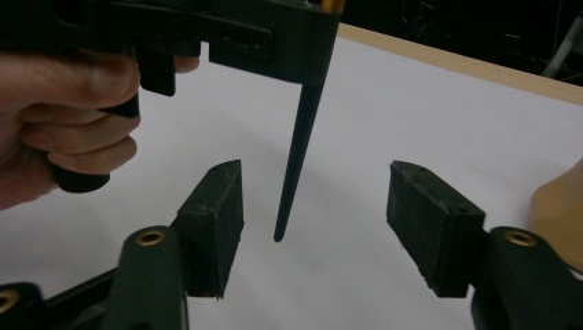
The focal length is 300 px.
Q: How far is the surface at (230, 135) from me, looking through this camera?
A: 29.7 cm.
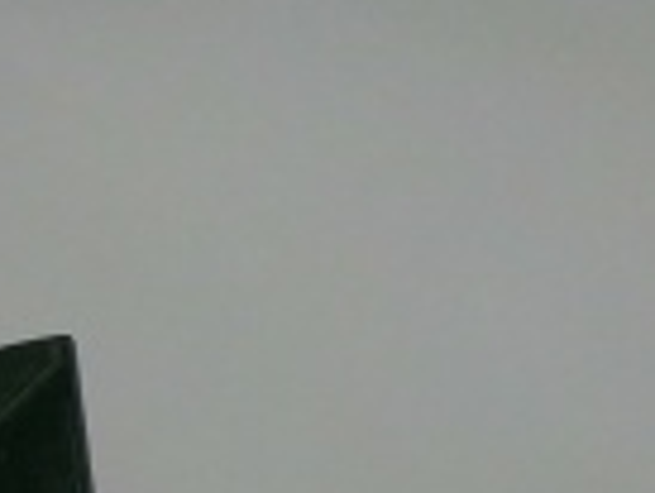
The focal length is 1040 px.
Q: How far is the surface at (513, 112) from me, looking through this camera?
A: 35.5 cm.
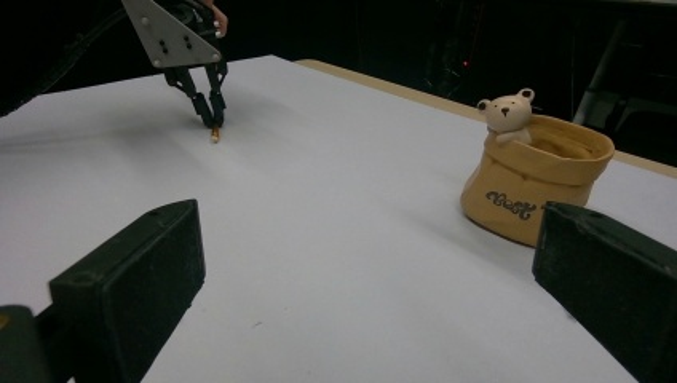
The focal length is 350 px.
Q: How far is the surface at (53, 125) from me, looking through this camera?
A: 41.6 cm.
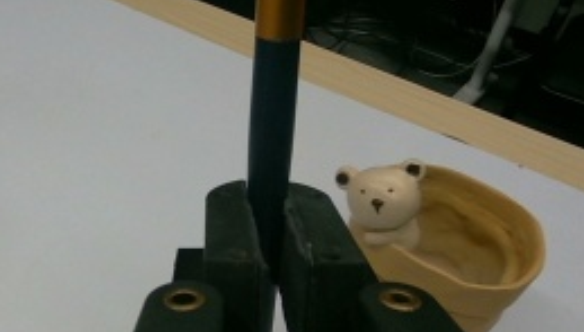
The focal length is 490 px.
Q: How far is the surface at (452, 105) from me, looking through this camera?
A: 47.7 cm.
